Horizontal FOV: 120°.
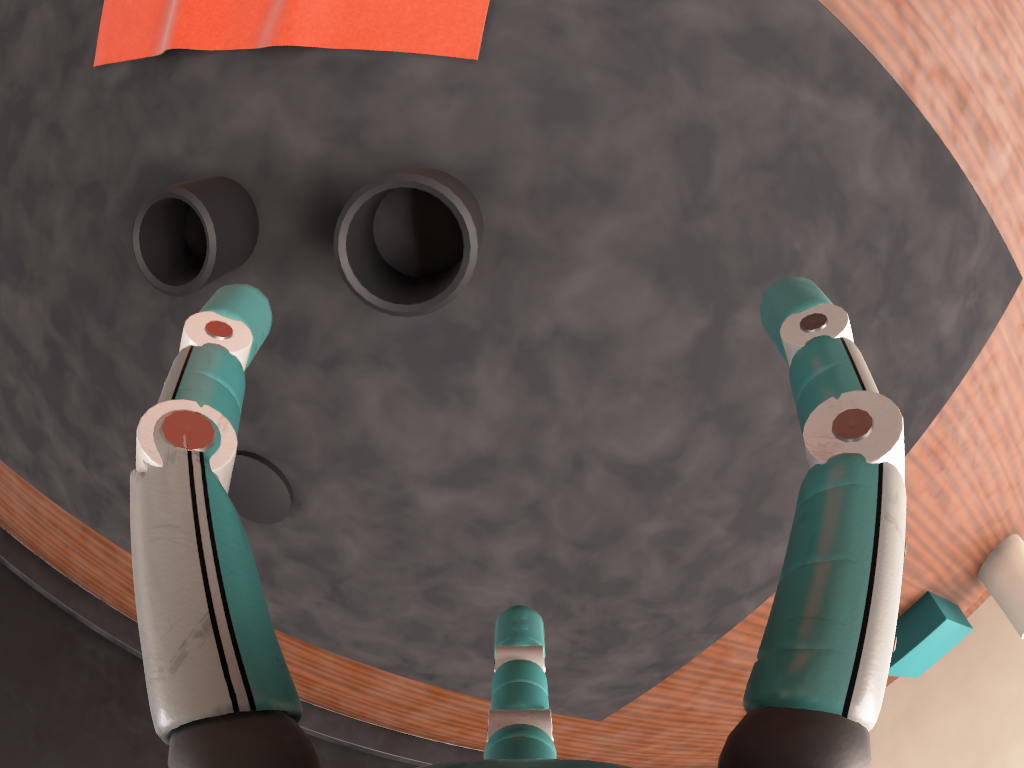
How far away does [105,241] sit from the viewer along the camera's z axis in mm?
245

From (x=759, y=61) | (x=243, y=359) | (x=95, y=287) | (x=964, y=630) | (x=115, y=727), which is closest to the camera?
(x=243, y=359)

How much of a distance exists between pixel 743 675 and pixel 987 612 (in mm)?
1691

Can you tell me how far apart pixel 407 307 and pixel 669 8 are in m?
0.209

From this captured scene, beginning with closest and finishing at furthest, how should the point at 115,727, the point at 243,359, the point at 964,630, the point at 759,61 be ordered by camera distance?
the point at 243,359 → the point at 759,61 → the point at 115,727 → the point at 964,630

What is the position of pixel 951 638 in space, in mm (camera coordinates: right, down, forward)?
(631, 365, 433)

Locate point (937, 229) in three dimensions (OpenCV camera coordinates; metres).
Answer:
(0.301, -0.109, 0.242)

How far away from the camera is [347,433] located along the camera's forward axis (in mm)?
313

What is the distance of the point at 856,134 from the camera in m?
0.220

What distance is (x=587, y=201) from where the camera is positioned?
247mm

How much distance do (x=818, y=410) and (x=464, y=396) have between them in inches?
9.56

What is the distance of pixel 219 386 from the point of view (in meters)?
0.080

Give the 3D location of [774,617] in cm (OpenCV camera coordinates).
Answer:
(3.4, 3.0, 5.2)

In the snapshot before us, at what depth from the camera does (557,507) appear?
0.343 meters

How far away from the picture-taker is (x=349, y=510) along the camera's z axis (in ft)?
1.133

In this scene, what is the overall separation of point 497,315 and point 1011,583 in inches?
30.22

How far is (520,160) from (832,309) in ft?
0.621

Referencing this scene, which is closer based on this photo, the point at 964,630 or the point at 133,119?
the point at 133,119

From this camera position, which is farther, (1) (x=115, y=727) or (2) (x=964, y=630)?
(2) (x=964, y=630)

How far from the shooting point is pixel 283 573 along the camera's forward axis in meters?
0.383

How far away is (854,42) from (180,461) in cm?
35.9

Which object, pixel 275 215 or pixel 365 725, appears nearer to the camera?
pixel 275 215

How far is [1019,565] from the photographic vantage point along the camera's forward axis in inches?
14.96
